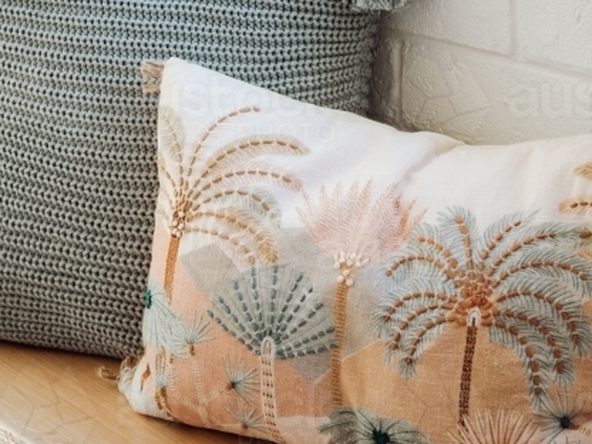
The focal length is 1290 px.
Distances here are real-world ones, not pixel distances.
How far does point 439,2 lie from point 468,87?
77mm

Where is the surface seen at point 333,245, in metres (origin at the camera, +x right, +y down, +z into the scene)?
(0.03, 0.02, 0.87)

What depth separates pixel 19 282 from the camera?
1075mm

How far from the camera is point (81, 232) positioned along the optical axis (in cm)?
105

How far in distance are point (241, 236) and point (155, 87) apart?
177 millimetres

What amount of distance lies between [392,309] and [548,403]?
0.38 ft

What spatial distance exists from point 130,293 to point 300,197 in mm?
219

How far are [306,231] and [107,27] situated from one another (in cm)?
28

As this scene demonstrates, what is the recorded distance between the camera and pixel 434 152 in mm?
936

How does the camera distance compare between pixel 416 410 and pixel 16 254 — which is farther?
pixel 16 254

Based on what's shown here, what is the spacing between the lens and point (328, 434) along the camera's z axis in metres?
0.88

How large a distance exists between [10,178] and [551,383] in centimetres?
49

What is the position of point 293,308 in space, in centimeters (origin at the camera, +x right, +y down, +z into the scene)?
(0, 6, 87)

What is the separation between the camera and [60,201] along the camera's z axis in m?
1.05

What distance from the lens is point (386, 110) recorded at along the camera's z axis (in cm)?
116

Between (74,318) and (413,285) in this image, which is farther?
(74,318)

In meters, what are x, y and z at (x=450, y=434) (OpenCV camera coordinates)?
(0.10, 0.14, 0.83)

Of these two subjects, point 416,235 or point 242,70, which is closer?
point 416,235

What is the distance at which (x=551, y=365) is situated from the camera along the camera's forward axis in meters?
0.81

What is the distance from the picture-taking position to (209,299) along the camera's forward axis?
0.90m

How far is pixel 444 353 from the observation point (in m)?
0.82
